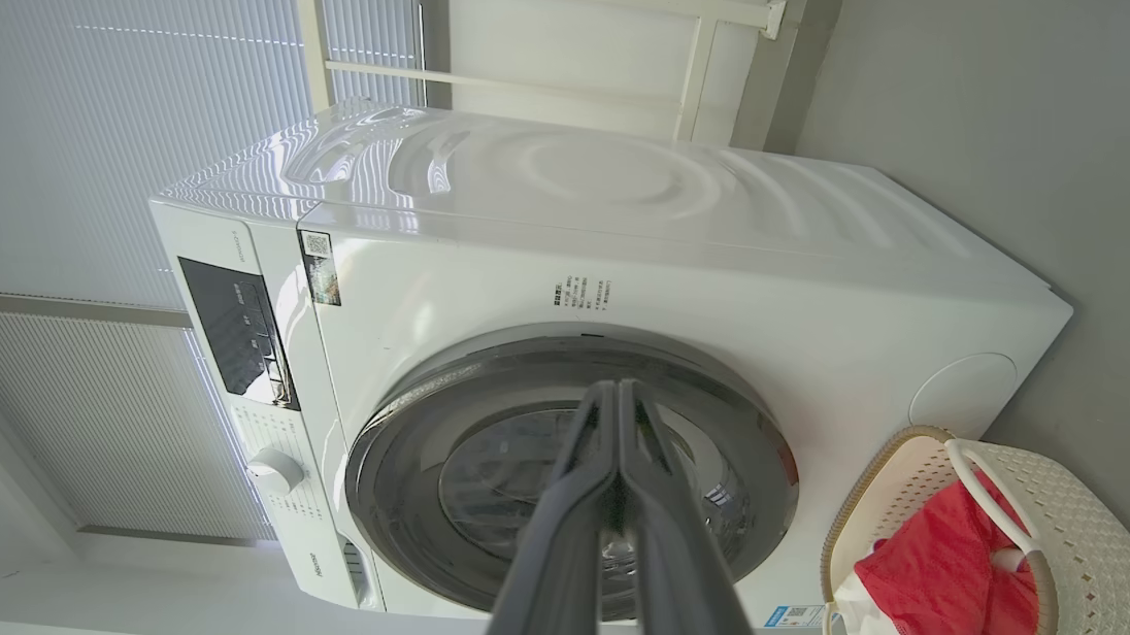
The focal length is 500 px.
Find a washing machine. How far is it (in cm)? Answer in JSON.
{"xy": [443, 265], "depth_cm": 41.1}
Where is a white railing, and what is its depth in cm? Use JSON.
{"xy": [705, 4], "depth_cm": 108.3}
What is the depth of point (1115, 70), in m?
0.45
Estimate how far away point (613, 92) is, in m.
1.21
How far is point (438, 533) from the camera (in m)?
0.59
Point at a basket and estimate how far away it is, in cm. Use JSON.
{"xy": [1094, 574], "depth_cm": 34.5}
